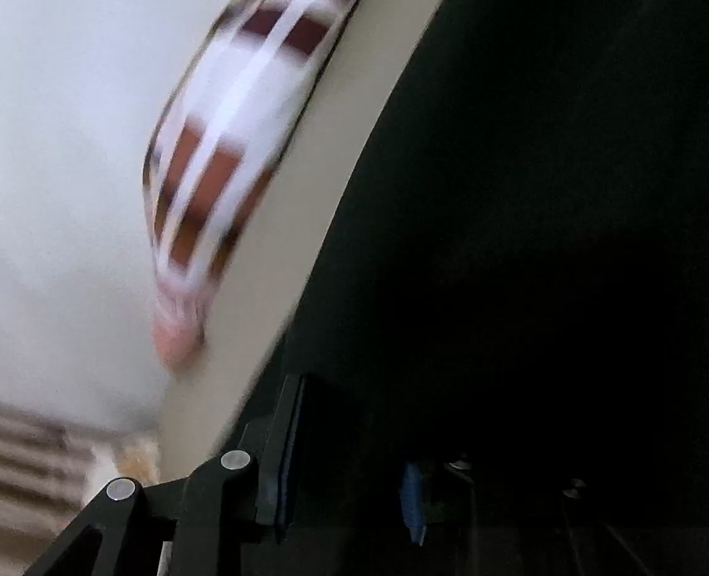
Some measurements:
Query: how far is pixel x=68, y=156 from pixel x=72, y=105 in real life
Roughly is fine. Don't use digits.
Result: ninety-one millimetres
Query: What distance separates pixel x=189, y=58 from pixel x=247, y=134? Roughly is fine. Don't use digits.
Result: two hundred twenty-six millimetres
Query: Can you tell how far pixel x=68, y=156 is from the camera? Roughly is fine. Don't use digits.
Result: four hundred sixty-six millimetres
